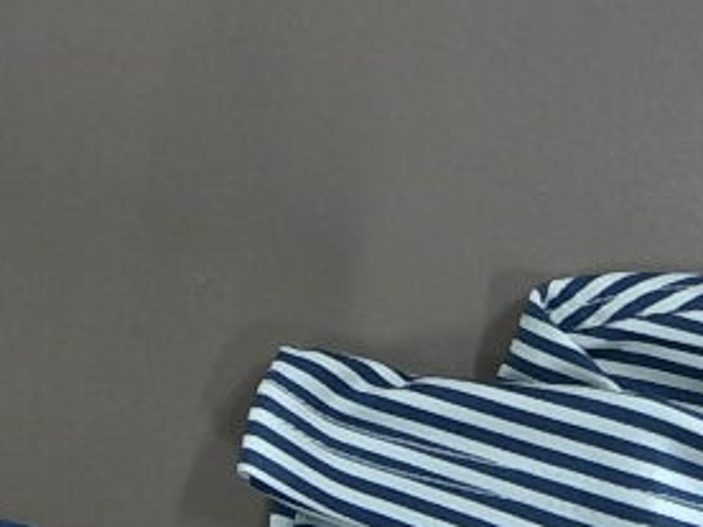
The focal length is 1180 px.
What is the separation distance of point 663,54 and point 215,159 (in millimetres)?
114

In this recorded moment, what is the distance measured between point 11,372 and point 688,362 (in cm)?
15.4

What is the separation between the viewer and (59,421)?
265 mm

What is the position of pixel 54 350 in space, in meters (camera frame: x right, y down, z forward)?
(-0.067, 0.019, 0.267)

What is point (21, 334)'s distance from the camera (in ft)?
0.88

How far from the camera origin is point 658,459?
25.9cm

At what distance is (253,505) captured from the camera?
26.6 cm

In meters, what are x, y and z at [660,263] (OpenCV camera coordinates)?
(0.074, 0.000, 0.285)

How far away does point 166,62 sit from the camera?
11.09 inches

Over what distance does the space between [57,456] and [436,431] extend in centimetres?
8.3

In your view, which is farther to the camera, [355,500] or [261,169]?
[261,169]

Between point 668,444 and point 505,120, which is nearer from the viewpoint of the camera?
point 668,444

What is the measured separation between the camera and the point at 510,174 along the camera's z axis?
0.28 metres

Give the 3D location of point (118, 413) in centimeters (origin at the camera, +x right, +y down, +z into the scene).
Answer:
(-5.2, 3.3, 26.6)

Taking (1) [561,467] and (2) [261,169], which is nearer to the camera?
(1) [561,467]

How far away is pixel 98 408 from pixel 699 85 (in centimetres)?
16.4

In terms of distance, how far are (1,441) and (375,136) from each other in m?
0.11

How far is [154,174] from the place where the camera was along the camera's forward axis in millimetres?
277

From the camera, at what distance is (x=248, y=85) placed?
28.3 centimetres

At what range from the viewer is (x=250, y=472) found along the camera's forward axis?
0.26m

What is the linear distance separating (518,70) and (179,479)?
126 millimetres
